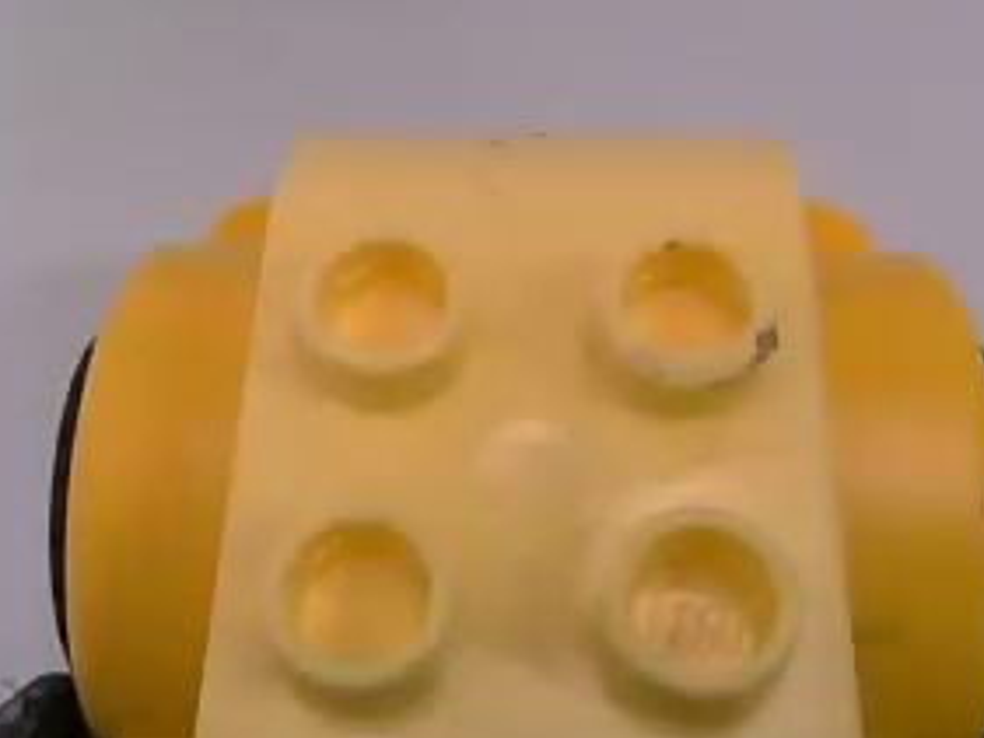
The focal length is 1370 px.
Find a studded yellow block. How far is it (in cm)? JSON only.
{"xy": [537, 617], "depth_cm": 7.1}
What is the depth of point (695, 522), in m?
0.07
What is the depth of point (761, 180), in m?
0.08
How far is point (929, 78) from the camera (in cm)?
13.0
